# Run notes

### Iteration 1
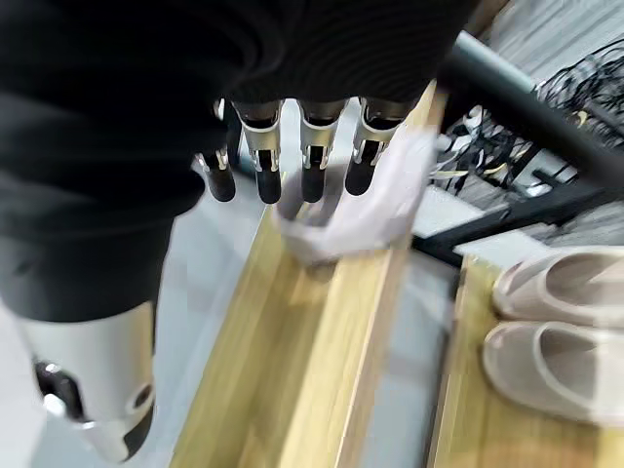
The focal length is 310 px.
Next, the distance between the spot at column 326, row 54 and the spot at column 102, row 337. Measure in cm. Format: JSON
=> {"result_cm": 7.6}
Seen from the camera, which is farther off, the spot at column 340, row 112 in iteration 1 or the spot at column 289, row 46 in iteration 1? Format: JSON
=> {"result": "spot at column 340, row 112 in iteration 1"}

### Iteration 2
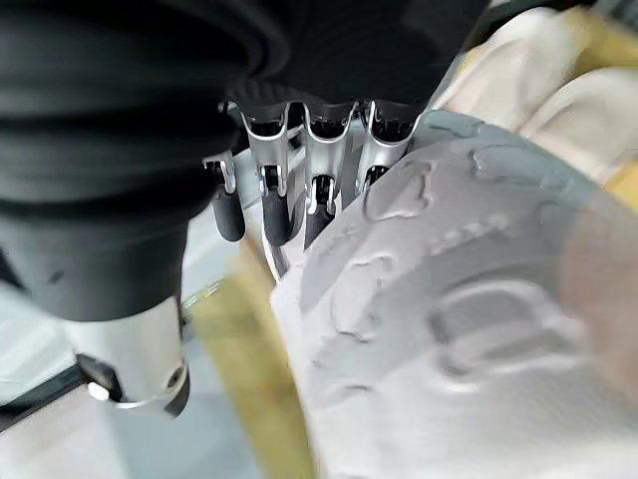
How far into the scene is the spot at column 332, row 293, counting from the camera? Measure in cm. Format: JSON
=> {"result_cm": 9.1}
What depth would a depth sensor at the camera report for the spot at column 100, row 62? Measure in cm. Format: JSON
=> {"result_cm": 4.0}
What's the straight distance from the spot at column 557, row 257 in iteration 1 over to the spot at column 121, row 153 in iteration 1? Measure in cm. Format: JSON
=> {"result_cm": 59.5}
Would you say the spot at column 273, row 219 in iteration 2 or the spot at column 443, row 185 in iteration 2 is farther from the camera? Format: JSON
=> {"result": "spot at column 273, row 219 in iteration 2"}
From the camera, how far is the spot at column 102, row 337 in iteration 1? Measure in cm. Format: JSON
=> {"result_cm": 6.1}
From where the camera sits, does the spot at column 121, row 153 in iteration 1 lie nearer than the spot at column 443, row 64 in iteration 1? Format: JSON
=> {"result": true}
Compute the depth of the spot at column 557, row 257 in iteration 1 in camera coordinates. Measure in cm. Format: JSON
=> {"result_cm": 46.8}
